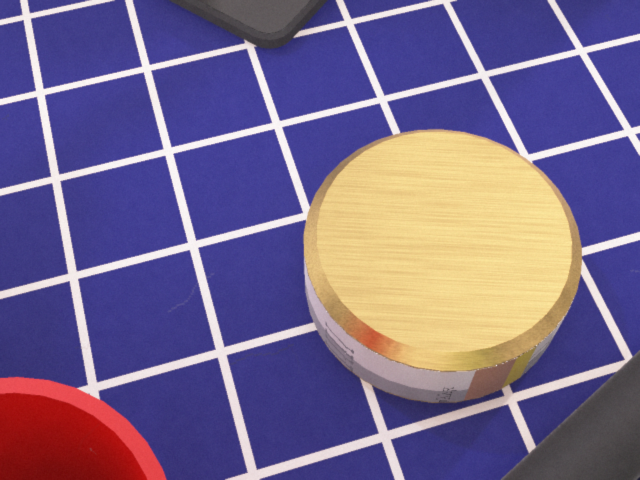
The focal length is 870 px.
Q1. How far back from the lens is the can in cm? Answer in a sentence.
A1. The z-distance from the camera to the can is 25.8cm.

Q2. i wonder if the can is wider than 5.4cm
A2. yes

